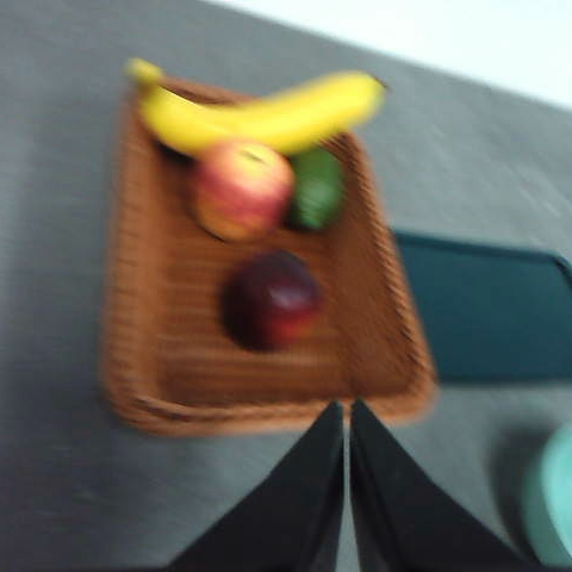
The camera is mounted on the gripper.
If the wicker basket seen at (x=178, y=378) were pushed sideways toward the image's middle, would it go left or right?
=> right
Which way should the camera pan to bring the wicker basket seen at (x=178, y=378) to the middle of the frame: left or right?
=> left
